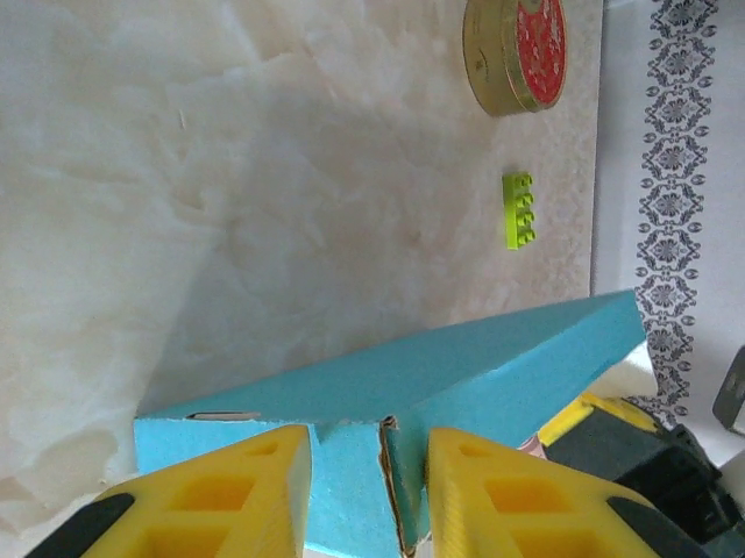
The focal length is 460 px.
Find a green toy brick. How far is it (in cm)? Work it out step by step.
Location: (516, 183)
Endpoints: (516, 173), (521, 247)
Apparent size = √((521 − 516)² + (247 − 173)²) = 74 px
True size ≈ 6.2 cm
Depth = focal length × true size / apparent size = 460 × 6.2 / 74 = 38.5 cm
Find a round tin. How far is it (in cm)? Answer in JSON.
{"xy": [513, 37], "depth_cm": 30.2}
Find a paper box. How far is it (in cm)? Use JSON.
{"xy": [492, 378], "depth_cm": 11.7}
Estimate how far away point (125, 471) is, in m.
0.171
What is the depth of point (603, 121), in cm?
63.6
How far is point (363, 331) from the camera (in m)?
0.267
